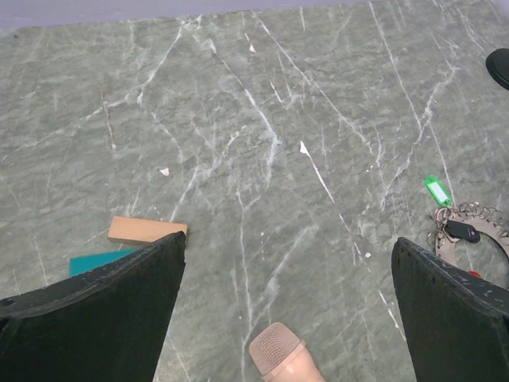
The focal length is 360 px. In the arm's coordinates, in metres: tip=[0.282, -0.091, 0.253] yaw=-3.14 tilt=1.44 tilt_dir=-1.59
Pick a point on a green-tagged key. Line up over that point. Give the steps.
Green-tagged key: pixel (433, 184)
Where the gripper would land: (242, 343)
Error right in the picture ≈ 0.243 m
Error up in the picture ≈ 0.223 m
Picture right, in the arm's axes = (cos(yaw), sin(yaw)) = (cos(-3.14), sin(-3.14)) = (-1.000, -0.002)
Picture up, in the arm's axes = (-sin(yaw), cos(yaw)) = (0.002, -1.000)
Move = error right · picture right + error up · picture up = 0.243 · (-1.000, -0.002) + 0.223 · (0.002, -1.000) = (-0.243, -0.223) m
New position = tip + move = (0.282, -0.091) + (-0.243, -0.223) = (0.039, -0.314) m
Distance to move = √((-0.243)² + (-0.223)²) = 0.330 m
Lined up before the move (within 0.02 m)? 0.330 ≥ 0.02, so no
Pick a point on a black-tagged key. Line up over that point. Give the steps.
Black-tagged key: pixel (459, 229)
Where the gripper would land: (242, 343)
Error right in the picture ≈ 0.262 m
Error up in the picture ≈ 0.150 m
Picture right, in the arm's axes = (cos(yaw), sin(yaw)) = (cos(-3.14), sin(-3.14)) = (-1.000, -0.002)
Picture up, in the arm's axes = (-sin(yaw), cos(yaw)) = (0.002, -1.000)
Move = error right · picture right + error up · picture up = 0.262 · (-1.000, -0.002) + 0.150 · (0.002, -1.000) = (-0.262, -0.151) m
New position = tip + move = (0.282, -0.091) + (-0.262, -0.151) = (0.020, -0.242) m
Distance to move = √((-0.262)² + (-0.151)²) = 0.302 m
Lined up before the move (within 0.02 m)? 0.302 ≥ 0.02, so no
